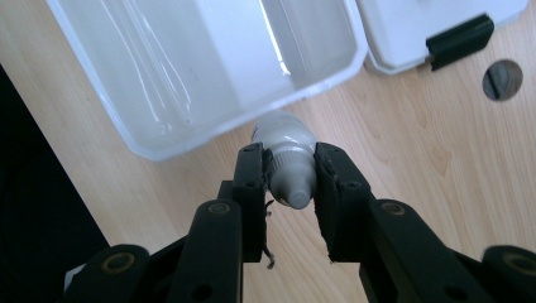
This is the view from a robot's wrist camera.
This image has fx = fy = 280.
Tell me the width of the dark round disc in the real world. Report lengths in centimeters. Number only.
4.9
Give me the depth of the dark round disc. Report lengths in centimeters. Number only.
32.4
